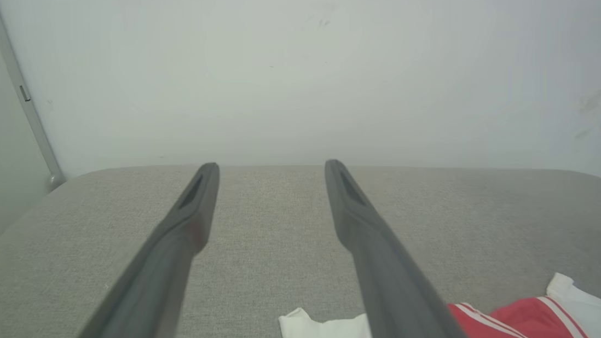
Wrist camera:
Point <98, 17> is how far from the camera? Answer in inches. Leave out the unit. 19.2
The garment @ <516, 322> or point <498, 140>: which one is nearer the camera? garment @ <516, 322>
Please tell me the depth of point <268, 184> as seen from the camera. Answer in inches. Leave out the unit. 17.8
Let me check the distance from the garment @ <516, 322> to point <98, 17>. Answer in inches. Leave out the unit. 31.0
